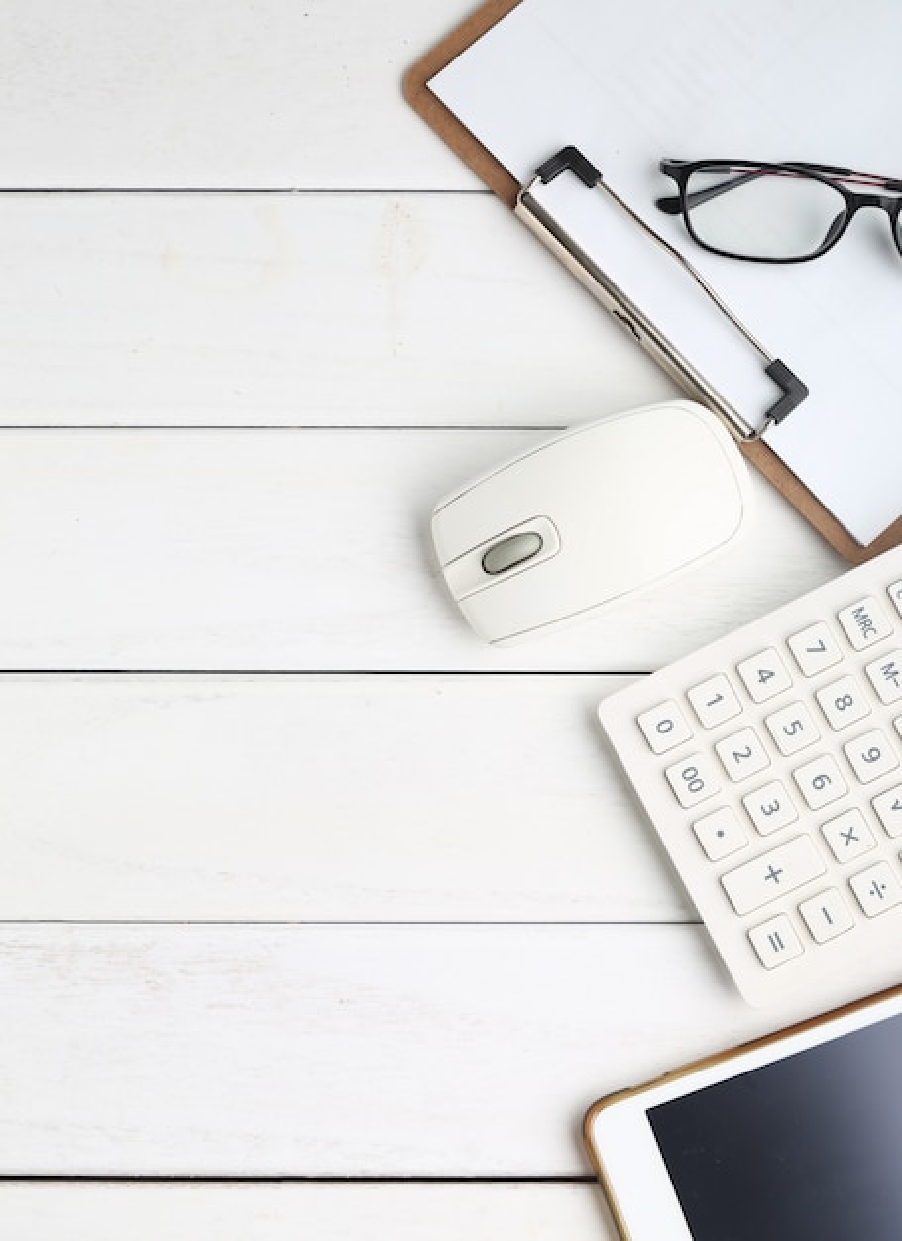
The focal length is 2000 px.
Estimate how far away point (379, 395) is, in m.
0.650
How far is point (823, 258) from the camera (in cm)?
64.0
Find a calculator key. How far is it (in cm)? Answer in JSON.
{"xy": [772, 875], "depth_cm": 62.5}
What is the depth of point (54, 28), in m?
0.653
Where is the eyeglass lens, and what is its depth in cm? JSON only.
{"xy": [762, 211], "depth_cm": 64.2}
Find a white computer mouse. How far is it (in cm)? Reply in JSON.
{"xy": [591, 520], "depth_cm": 60.9}
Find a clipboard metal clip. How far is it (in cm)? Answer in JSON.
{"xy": [633, 312], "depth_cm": 63.9}
